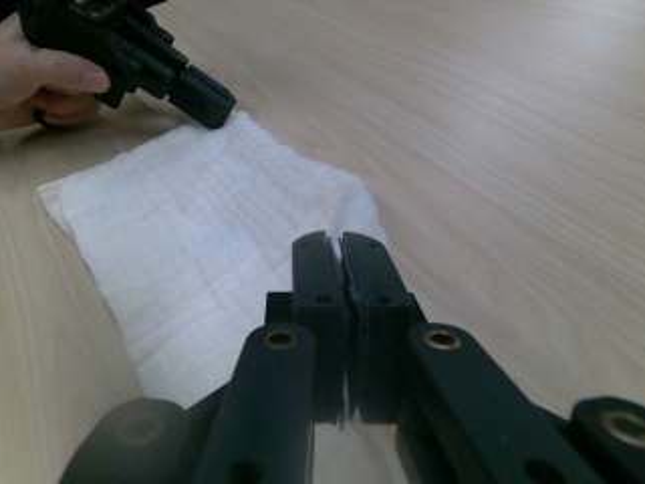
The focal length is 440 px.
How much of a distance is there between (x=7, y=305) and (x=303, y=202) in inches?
6.63

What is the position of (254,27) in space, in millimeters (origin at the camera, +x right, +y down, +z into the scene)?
(-66, -208, 420)

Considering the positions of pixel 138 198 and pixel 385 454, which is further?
pixel 138 198

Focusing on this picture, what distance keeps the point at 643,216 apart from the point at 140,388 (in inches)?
9.79

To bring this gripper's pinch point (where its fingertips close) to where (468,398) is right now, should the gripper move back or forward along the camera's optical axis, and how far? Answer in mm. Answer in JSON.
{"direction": "back", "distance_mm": 55}

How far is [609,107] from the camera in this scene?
0.277 m

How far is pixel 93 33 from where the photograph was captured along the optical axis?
0.846 feet

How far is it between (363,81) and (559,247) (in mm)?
187

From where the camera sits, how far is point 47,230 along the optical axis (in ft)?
0.849

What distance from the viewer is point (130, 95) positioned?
36.2 cm

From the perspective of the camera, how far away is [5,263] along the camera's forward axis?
0.801 ft

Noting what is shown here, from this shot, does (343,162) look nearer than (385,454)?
No

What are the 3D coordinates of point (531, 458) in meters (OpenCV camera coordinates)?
(0.022, 0.023, 0.049)

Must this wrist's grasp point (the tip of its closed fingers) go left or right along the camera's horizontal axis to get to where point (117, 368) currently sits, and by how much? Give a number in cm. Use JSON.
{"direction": "left", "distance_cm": 9.5}

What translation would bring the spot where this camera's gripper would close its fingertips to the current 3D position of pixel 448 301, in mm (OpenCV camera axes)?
(54, 20, 86)

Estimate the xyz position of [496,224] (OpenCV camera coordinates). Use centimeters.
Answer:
(8.7, -0.9, 22.6)

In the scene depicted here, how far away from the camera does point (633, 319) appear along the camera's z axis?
186mm

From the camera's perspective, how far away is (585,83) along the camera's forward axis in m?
0.297

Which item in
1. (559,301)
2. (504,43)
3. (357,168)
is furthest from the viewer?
(504,43)

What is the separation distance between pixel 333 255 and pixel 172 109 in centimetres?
28.7

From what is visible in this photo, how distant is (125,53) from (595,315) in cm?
29.1

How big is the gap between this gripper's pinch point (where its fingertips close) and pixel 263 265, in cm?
11.1

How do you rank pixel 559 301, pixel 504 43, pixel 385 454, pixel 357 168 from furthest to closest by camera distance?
pixel 504 43 → pixel 357 168 → pixel 559 301 → pixel 385 454

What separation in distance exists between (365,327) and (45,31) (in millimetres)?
294

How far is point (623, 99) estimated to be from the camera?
28.2 cm

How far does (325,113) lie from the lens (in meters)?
0.308

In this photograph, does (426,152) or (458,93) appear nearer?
(426,152)
